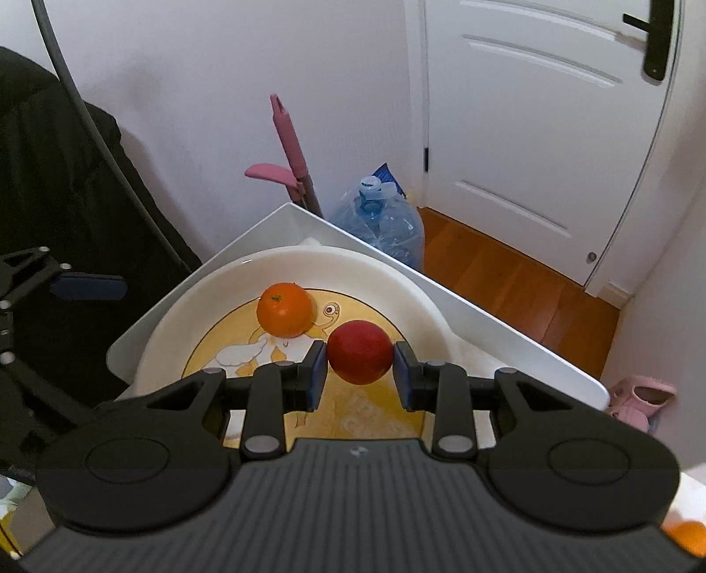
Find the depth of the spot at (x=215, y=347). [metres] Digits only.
0.213
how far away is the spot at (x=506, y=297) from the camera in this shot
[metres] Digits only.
1.074
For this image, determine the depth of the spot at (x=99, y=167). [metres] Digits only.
0.351
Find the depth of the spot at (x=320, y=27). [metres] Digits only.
0.639
